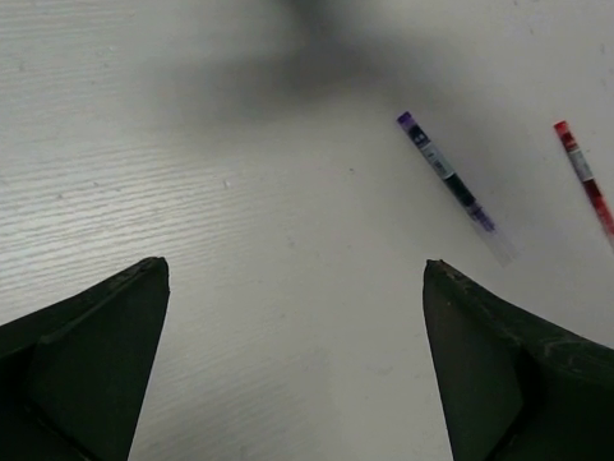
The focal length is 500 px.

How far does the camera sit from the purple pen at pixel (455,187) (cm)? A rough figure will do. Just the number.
38

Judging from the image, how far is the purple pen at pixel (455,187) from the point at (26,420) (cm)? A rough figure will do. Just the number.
34

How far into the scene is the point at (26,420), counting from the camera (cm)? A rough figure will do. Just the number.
8

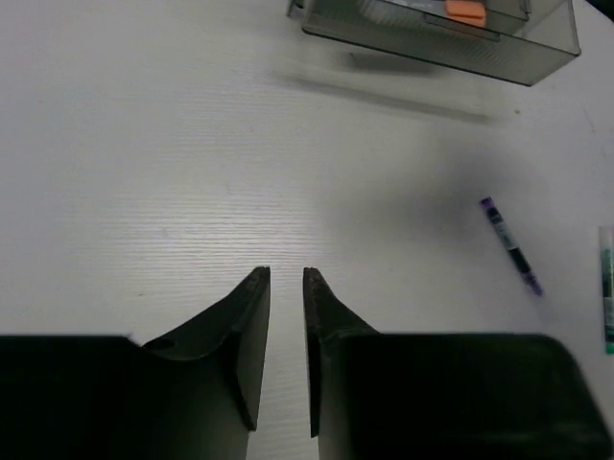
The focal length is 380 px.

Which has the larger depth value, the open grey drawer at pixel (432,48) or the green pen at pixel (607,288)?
green pen

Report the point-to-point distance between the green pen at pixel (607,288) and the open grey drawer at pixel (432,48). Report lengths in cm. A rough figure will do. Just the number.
33

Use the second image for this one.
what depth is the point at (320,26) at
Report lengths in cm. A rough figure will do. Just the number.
31

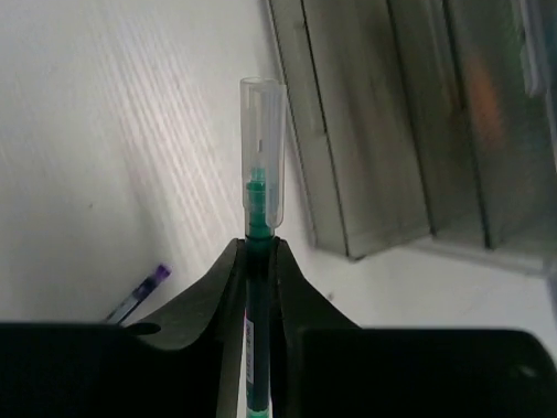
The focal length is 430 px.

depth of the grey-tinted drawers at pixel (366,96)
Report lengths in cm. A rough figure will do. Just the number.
35

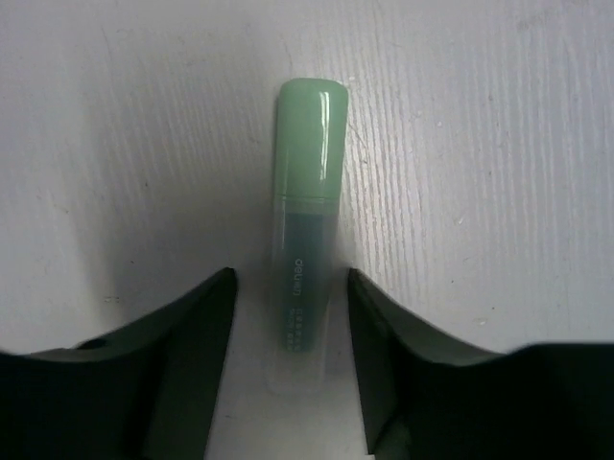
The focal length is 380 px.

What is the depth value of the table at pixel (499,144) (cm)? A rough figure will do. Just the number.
15

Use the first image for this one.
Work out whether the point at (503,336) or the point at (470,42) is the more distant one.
point at (470,42)

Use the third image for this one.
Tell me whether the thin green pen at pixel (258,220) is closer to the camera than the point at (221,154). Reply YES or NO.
YES

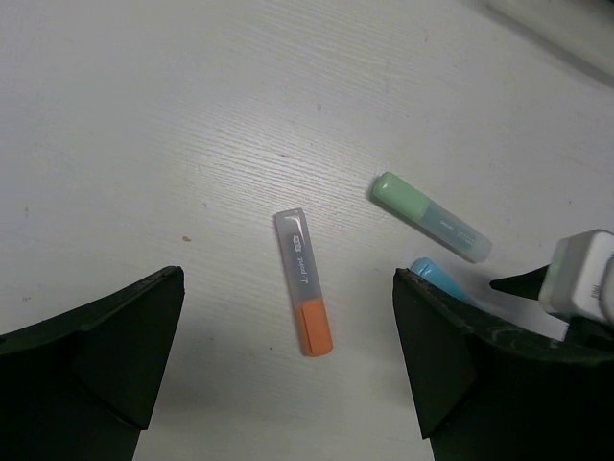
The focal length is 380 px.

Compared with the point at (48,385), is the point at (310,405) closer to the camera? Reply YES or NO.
NO

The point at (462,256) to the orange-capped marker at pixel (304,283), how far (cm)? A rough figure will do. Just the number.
15

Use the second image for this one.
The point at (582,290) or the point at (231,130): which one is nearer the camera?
point at (231,130)

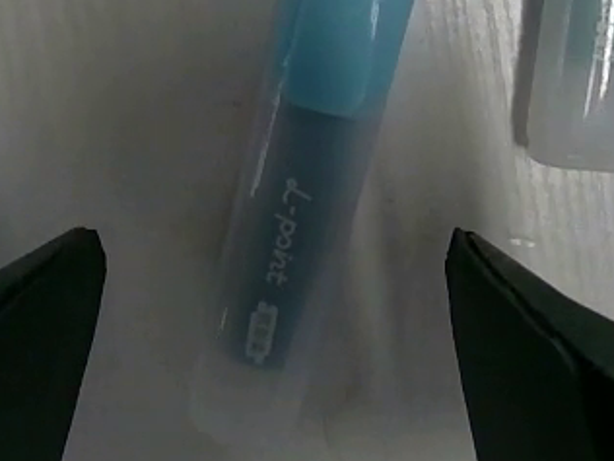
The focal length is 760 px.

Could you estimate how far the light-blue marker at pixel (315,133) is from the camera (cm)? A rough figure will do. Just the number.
14

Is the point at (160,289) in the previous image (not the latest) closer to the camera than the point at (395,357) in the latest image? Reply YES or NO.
YES

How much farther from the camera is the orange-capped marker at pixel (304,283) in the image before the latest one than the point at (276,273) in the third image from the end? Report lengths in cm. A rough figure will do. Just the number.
15

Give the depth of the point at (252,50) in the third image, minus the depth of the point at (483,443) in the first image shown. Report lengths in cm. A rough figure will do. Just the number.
22

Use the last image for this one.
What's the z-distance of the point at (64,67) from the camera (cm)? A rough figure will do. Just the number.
15

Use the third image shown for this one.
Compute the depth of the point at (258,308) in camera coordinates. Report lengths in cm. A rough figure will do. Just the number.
14

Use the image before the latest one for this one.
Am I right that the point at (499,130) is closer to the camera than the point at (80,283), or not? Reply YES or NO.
NO

